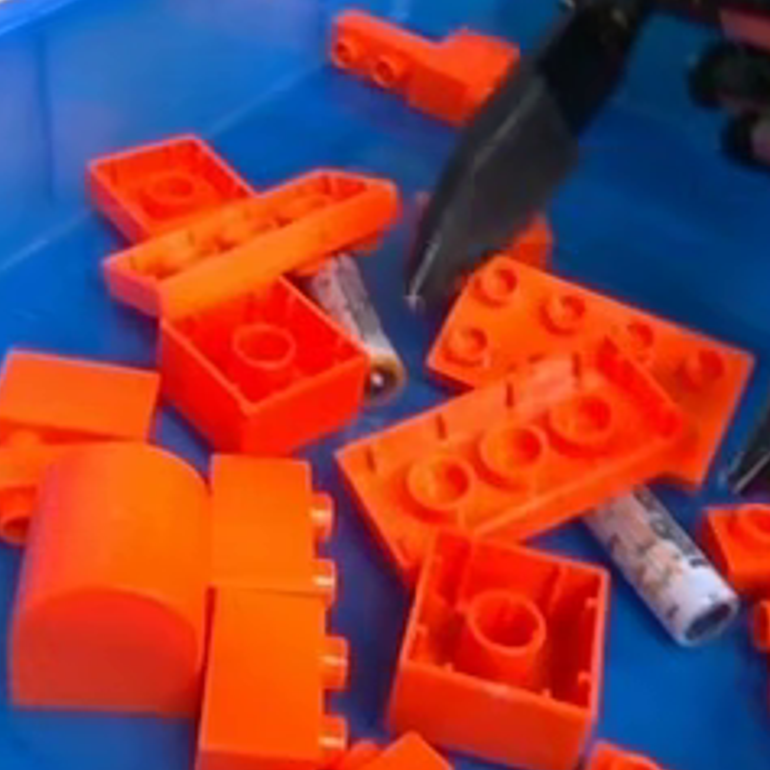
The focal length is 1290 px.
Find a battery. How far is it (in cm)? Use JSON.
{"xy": [654, 553], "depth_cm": 22.9}
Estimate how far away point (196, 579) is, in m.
0.198
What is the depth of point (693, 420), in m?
0.252
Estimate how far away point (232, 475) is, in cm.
22.7
